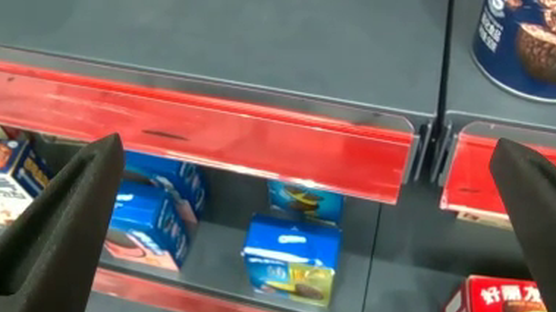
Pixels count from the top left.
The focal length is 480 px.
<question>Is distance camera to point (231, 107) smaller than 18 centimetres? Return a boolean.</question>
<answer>false</answer>
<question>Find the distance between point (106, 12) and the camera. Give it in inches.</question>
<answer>around 11.2 inches</answer>
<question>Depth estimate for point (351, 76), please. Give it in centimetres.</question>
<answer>around 24.6 centimetres</answer>
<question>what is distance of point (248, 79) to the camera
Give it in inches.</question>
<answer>around 9.8 inches</answer>
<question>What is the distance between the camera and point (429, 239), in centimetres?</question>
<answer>around 64.7 centimetres</answer>
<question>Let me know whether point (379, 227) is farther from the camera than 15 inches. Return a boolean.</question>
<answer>true</answer>
